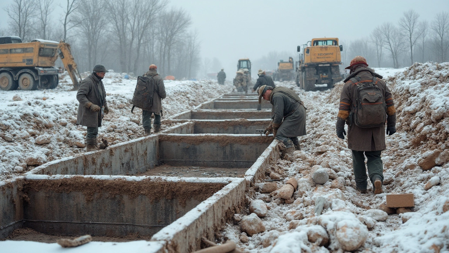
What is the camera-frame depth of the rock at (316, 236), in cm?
275.6
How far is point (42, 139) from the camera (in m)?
7.070
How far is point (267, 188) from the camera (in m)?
4.504
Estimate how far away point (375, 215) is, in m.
3.400
